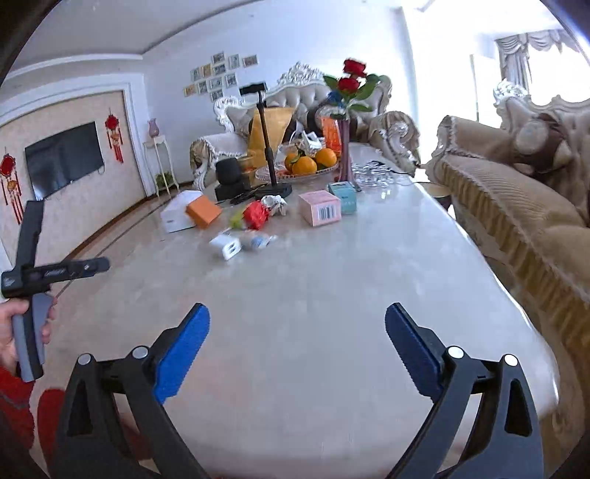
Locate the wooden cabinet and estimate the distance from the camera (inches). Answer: No wooden cabinet visible.
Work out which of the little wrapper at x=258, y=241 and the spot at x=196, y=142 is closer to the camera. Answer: The little wrapper at x=258, y=241.
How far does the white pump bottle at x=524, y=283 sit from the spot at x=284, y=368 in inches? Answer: Can't see any white pump bottle.
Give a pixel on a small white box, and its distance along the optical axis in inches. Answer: x=226, y=246, 14.4 inches
